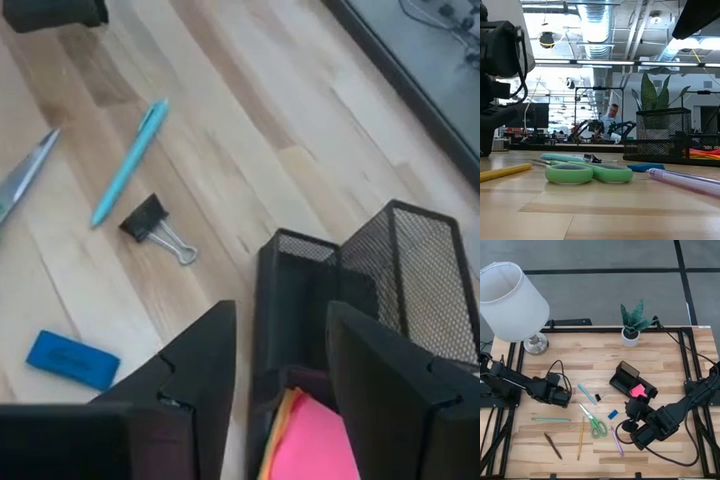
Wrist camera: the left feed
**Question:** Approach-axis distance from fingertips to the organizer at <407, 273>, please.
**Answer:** roughly 15.4 centimeters

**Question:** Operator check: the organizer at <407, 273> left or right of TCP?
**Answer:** right

